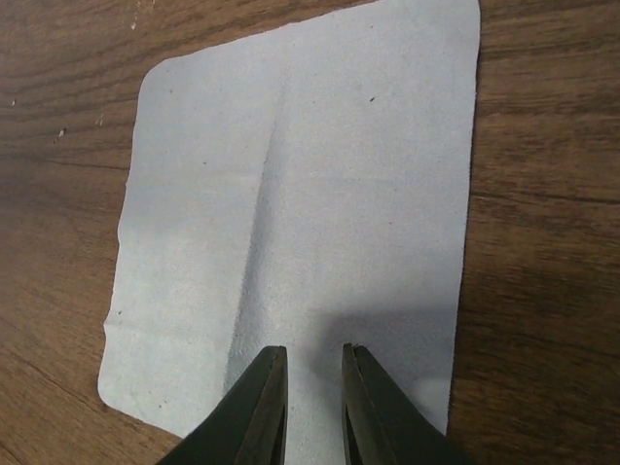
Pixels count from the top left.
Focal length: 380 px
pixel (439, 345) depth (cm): 9.0
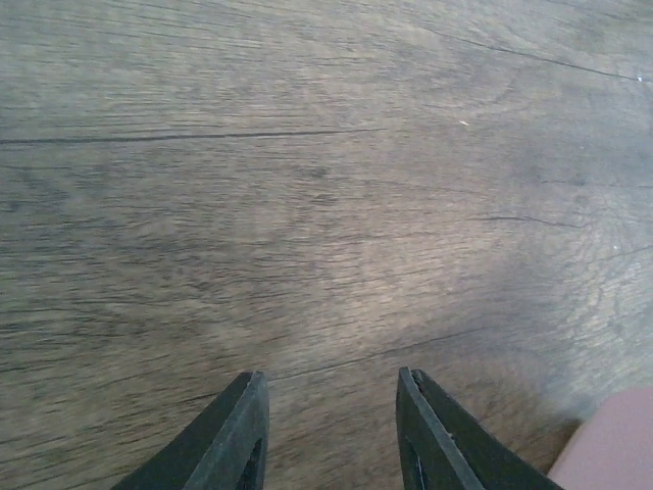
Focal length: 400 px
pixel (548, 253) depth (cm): 19.1
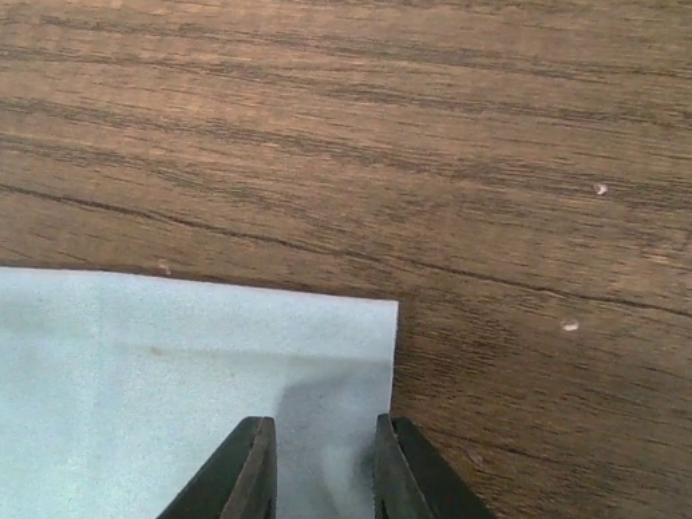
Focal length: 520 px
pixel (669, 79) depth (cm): 10.6
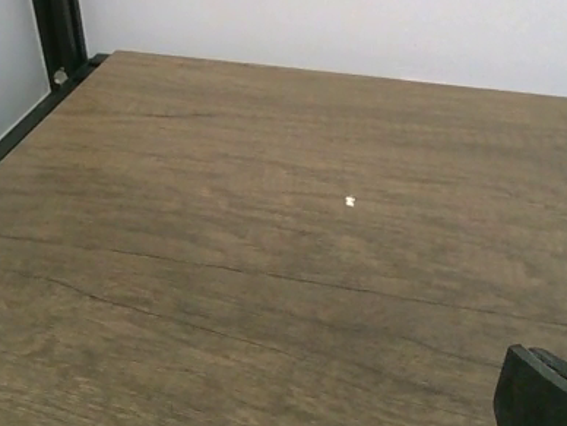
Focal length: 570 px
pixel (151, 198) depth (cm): 32.4
